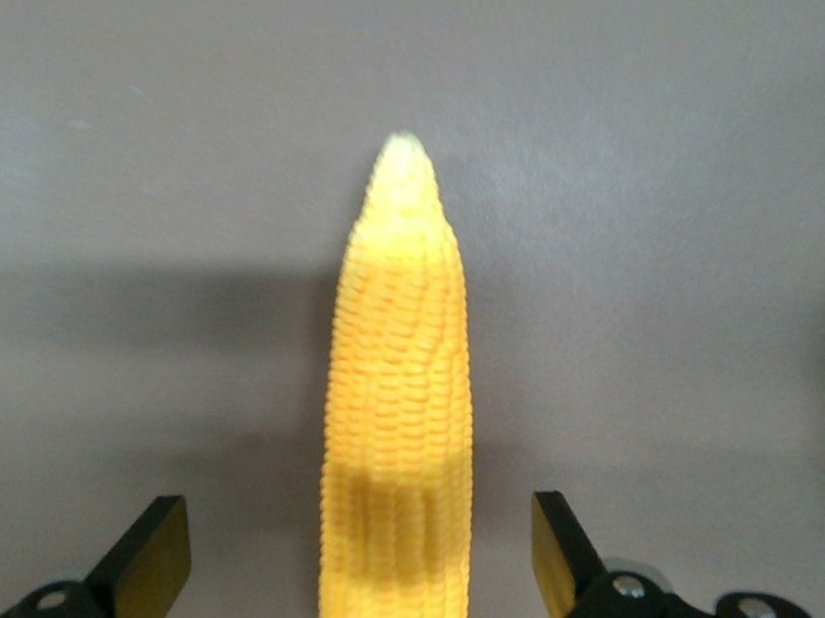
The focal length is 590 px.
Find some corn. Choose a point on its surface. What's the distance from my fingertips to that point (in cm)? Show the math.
Where the fingertips would meet: pixel (361, 502), depth: about 16.4 cm
Corn: pixel (398, 477), depth: about 17.3 cm
Forward = object depth - fingertip depth = 17.3 - 16.4 = 0.9 cm
Right of the fingertips: about 1.0 cm
Down from the fingertips: about -0.4 cm
Straight-line distance = sqrt(forward^2 + right^2 + down^2) = sqrt(0.9^2 + 1.0^2 + (-0.4)^2) = 1.4 cm
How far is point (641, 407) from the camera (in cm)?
21.0
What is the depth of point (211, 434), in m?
0.21
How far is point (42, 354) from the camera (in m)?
0.21
